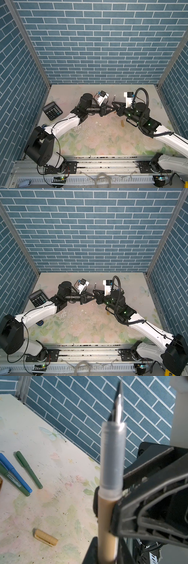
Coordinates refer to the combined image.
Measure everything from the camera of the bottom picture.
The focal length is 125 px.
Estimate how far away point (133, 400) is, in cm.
55.0
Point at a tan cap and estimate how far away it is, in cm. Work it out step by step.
Pixel: (46, 537)
Edge pixels: (34, 532), (56, 544)
Size in pixels = √((56 − 34)² + (544 − 532)²) = 25 px
Real size ≈ 5.7 cm
Distance from the camera = focal length × real size ÷ size in pixels = 125 × 5.7 ÷ 25 = 28.5 cm
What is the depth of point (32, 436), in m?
0.487
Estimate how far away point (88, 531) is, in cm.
38.3
